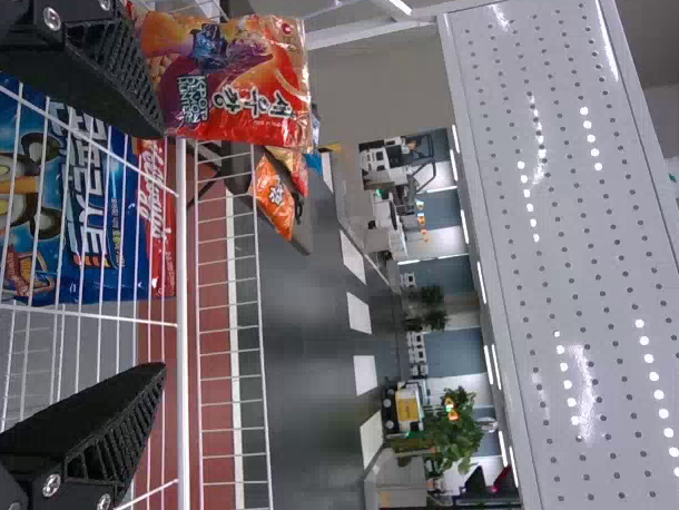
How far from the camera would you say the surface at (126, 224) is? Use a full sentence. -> The surface at (126, 224) appears at a camera distance of 48.8 cm.
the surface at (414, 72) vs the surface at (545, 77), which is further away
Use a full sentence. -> Measured from the camera, the farther of the surface at (414, 72) and the surface at (545, 77) is the surface at (414, 72).
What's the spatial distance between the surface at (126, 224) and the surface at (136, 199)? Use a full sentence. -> Going straight from the surface at (126, 224) to the surface at (136, 199) covers 3.2 cm.
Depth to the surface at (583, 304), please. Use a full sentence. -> The surface at (583, 304) appears at a camera distance of 42.1 cm.
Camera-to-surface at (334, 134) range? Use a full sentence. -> In camera coordinates, the surface at (334, 134) has a depth of 239.8 cm.
